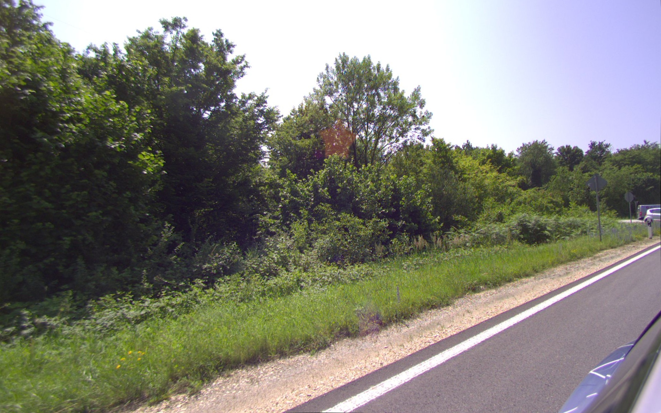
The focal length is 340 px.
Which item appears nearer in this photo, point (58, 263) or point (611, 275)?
point (58, 263)

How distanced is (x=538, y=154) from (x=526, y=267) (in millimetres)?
72194

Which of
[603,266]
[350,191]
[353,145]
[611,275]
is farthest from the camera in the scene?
[353,145]

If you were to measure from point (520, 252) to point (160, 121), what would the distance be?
40.6 feet

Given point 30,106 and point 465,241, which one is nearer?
point 30,106

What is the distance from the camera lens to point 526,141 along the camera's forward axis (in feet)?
230

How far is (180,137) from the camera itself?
11930 mm

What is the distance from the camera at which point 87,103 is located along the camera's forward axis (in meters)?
6.61

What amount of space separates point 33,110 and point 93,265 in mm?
3276

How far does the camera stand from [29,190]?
6.01m

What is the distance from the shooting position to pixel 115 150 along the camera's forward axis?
731 cm

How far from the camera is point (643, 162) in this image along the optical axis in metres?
64.6

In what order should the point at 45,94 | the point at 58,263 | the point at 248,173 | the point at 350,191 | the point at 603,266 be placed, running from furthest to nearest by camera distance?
the point at 248,173, the point at 350,191, the point at 603,266, the point at 45,94, the point at 58,263

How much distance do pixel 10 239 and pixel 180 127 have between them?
6.07 m

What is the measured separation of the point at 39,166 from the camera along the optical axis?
620 centimetres

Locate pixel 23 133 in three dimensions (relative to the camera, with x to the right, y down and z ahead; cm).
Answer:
(-594, -132, 671)

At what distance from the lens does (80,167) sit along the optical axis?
6.86 meters

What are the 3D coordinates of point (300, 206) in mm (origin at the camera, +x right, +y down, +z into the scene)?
(-1040, 161, 14013)

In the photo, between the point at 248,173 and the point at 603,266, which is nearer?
the point at 603,266

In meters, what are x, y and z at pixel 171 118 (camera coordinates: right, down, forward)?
(-5.12, -2.68, 11.34)

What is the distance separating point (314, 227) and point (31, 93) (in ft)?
26.5

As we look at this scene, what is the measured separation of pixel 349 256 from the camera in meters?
10.8

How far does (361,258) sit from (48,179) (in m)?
7.83
